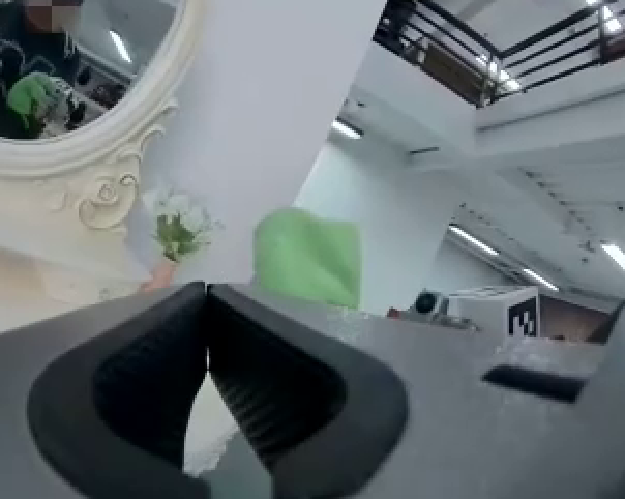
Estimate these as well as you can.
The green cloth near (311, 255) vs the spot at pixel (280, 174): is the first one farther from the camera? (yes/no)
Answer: no
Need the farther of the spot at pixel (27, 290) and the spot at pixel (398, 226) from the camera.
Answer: the spot at pixel (398, 226)
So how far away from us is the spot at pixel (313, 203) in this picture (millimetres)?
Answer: 3695 mm
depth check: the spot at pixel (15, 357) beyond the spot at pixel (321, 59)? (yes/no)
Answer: no
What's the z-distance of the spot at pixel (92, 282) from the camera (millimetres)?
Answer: 462 mm
